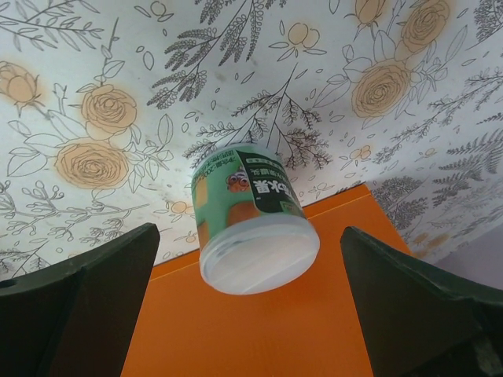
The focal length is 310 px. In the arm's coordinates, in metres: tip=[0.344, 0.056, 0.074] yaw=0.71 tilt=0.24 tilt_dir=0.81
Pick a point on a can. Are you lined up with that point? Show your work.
Can: at (259, 243)
Where the gripper would land: (241, 215)
Error right in the picture ~ 0.006 m
Error up in the picture ~ -0.009 m
Picture right, in the arm's axes = (cos(yaw), sin(yaw)) = (cos(0.71), sin(0.71)) = (0.758, 0.652)
Picture up, in the arm's axes = (-sin(yaw), cos(yaw)) = (-0.652, 0.758)
Move = error right * picture right + error up * picture up = 0.006 * (0.758, 0.652) + (-0.009) * (-0.652, 0.758) = (0.010, -0.003) m
Goal = tip + move = (0.344, 0.056) + (0.010, -0.003) = (0.354, 0.053) m
Length of the move = sqrt(0.010**2 + (-0.003)**2) = 0.010 m
Lined up (within 0.02 m)? 0.010 < 0.02, so yes
